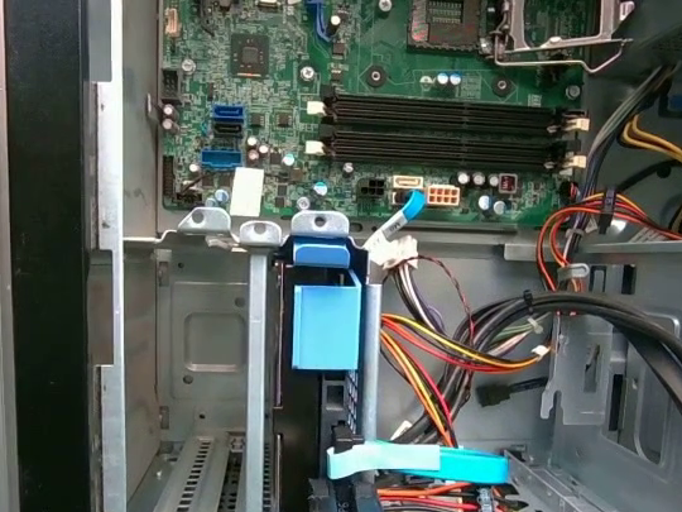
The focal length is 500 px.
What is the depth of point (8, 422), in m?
0.305
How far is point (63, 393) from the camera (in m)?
0.133
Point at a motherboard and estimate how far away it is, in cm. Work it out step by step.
Location: (359, 101)
Endpoints: (162, 113), (579, 113)
Size in the image = 579 - 162 = 417 px
Actual size: about 23.5 cm
Depth = focal length * actual size / size in the image = 500 * 23.5 / 417 = 28.2 cm
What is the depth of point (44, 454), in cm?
13.4
